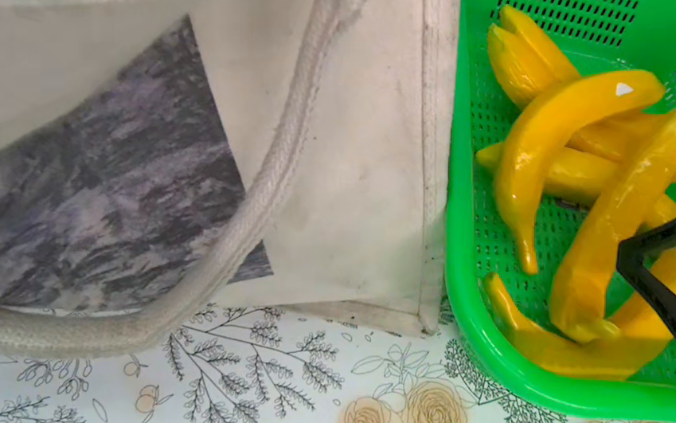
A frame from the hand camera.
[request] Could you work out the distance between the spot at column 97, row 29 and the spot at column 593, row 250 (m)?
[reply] about 0.319 metres
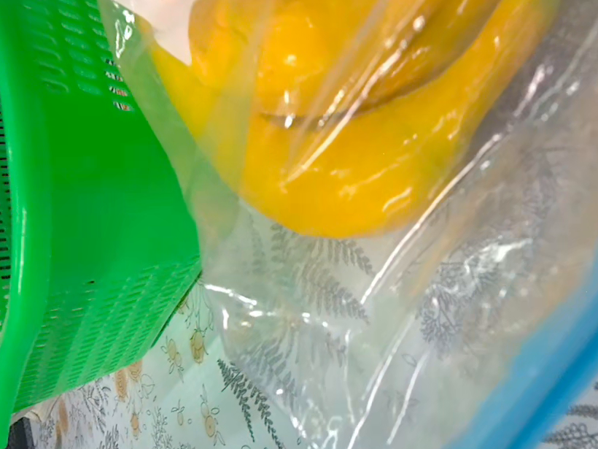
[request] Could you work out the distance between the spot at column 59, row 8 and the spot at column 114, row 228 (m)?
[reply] about 0.080 metres
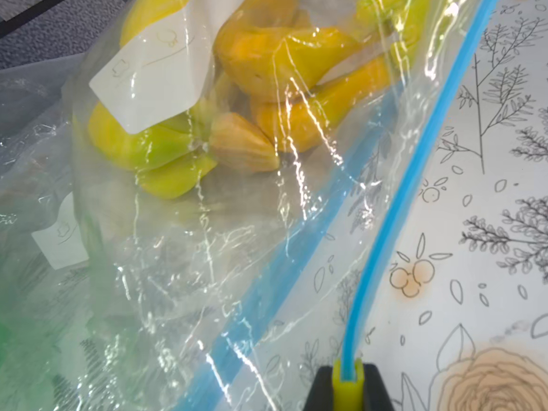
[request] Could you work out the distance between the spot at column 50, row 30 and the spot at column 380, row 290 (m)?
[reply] about 0.606 metres
